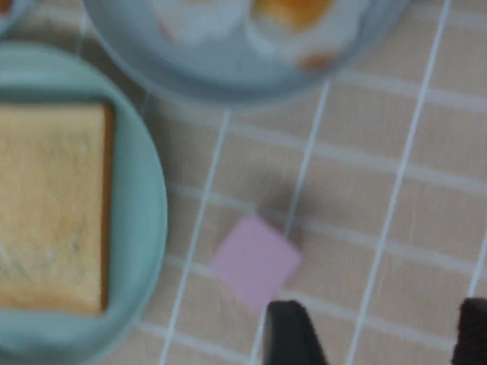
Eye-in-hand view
The span of the pink cube at (256,261) from edge to edge is 35 mm.
In camera coordinates, the pink cube at (256,261) has a depth of 254 mm.
